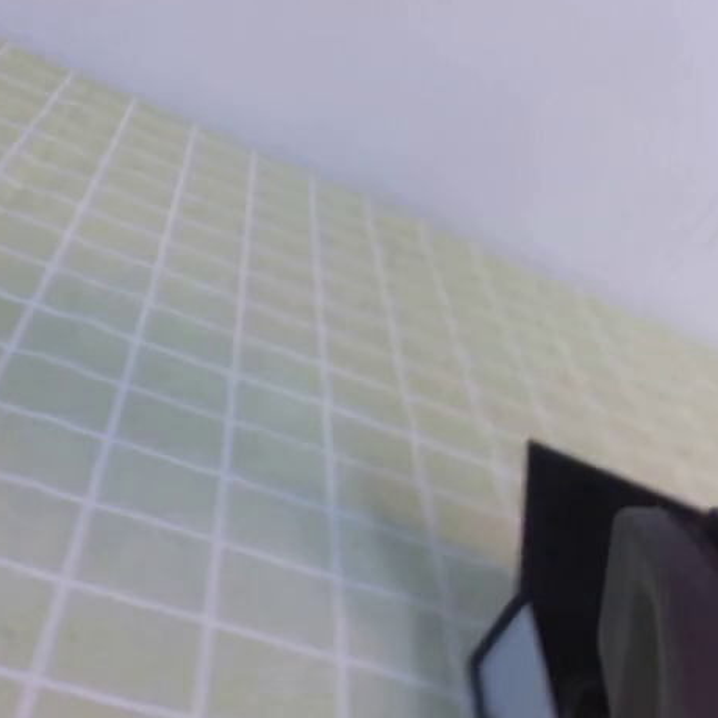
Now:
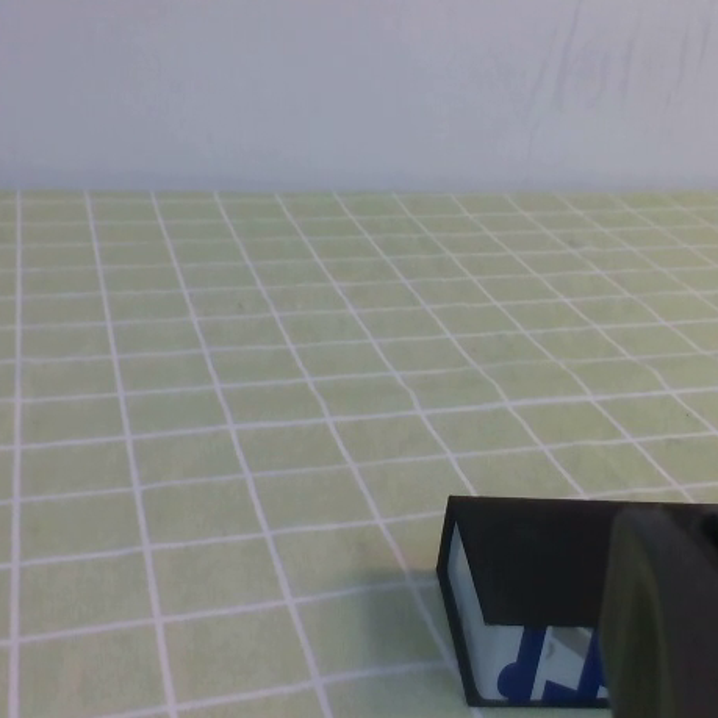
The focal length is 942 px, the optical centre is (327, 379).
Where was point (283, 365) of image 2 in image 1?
[387, 371]
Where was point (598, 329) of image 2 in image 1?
[678, 463]
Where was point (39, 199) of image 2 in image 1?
[211, 139]
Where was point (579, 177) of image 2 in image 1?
[698, 324]
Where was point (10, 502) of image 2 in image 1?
[118, 383]
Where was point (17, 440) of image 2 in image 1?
[138, 334]
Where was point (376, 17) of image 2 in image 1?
[580, 104]
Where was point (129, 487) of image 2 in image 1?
[224, 415]
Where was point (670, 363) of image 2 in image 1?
out of view
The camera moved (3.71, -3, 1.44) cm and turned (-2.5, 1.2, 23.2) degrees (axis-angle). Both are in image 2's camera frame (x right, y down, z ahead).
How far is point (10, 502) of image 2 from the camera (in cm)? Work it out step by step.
In image 1: (118, 383)
Lens distortion: small
With the camera's turn undone = (118, 383) rotated by (2.5, -1.2, -23.2) degrees = (108, 429)
Disparity in x = 108 - 10 = 98 px
Pixels from centre = 108 - 327 = -219 px
Depth = (focal length × move right - pixels from centre × move ahead) / disparity = (942 × 3.71 - (-219) × 1.44) / 98 = (3494.82 - (-315.36)) / 98 = 3810.18 / 98 = 38.9 cm
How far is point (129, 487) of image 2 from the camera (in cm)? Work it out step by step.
In image 1: (224, 415)
Lens distortion: small
With the camera's turn undone = (224, 415) rotated by (2.5, -1.2, -23.2) degrees = (219, 417)
Disparity in x = 219 - 129 = 90 px
Pixels from centre = 219 - 327 = -108 px
Depth = (focal length × move right - pixels from centre × move ahead) / disparity = (942 × 3.71 - (-108) × 1.44) / 90 = (3494.82 - (-155.52)) / 90 = 3650.34 / 90 = 40.6 cm
